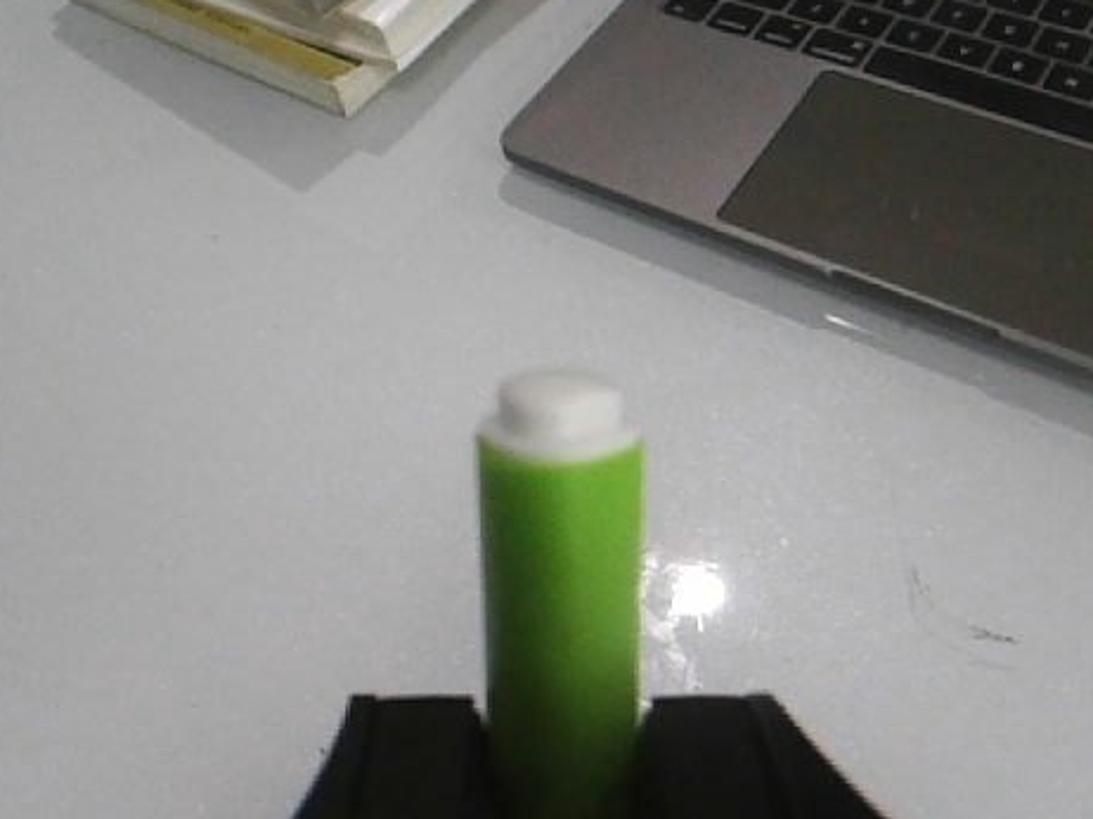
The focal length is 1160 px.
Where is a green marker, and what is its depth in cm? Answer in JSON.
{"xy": [559, 453], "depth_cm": 9.3}
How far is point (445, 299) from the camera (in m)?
0.375
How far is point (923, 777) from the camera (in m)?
0.278
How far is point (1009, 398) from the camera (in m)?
0.339
